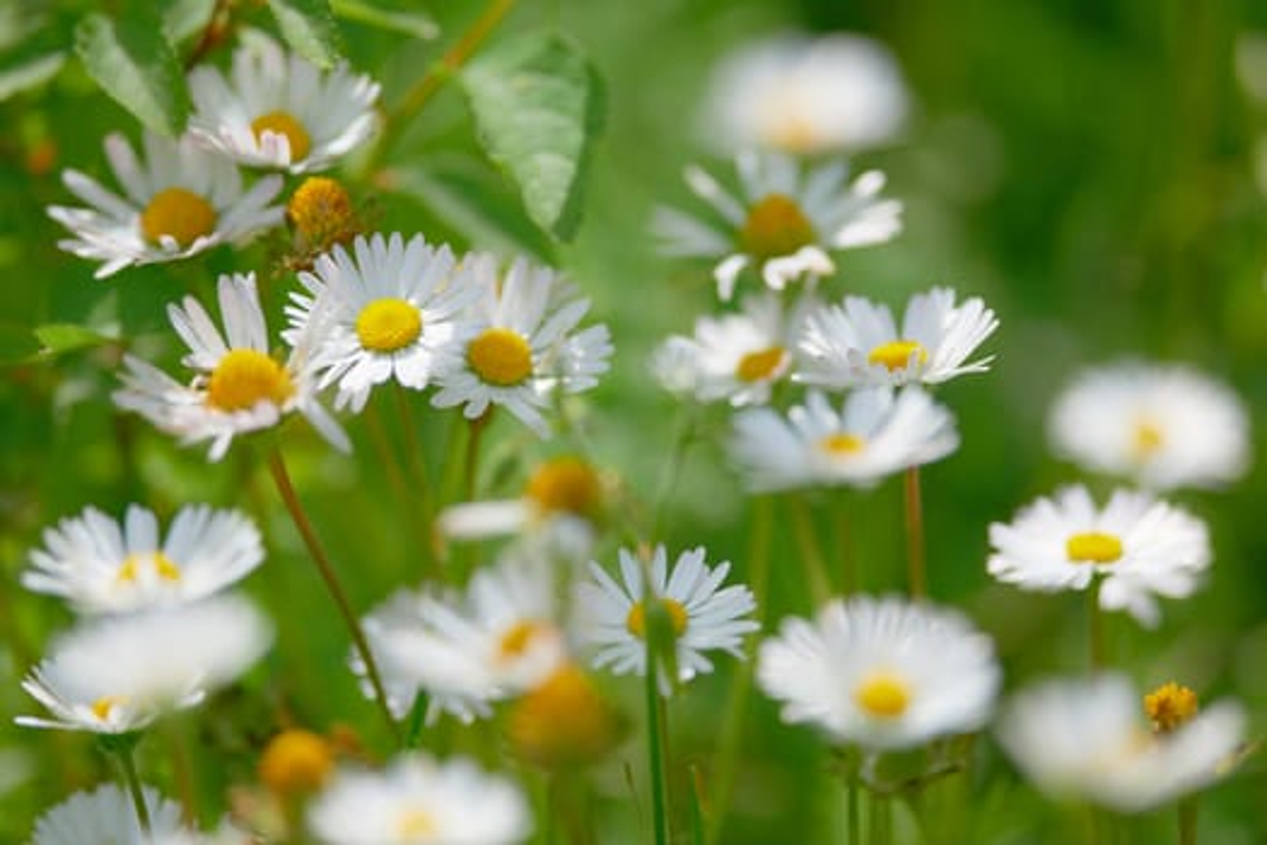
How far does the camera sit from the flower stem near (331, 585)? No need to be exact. About 12 inches.
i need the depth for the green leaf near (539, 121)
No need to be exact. The camera is 14 inches from the green leaf near (539, 121).
